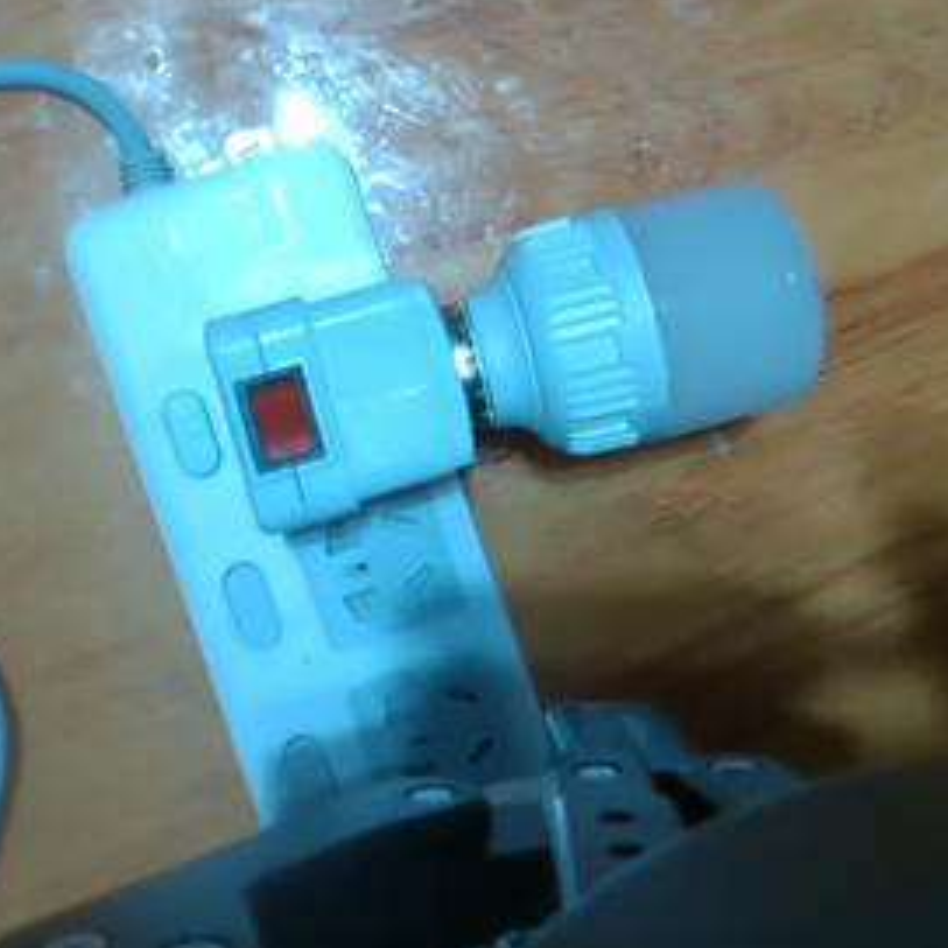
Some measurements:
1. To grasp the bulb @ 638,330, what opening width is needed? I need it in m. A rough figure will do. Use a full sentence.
Width-wise, the bulb @ 638,330 comes in at 0.05 metres.
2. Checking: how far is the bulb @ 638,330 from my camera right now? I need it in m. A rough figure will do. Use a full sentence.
The estimated depth of the bulb @ 638,330 from the camera is 0.30 metres.
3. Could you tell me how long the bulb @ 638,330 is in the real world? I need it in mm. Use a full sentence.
The object referred to as the bulb @ 638,330 is roughly 71 millimetres long.
